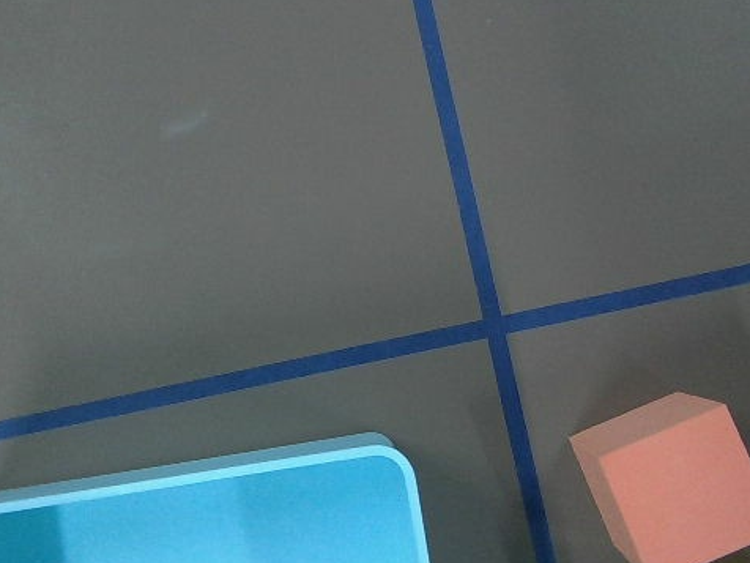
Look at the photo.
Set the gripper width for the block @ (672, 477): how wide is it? Roughly 2.9in.
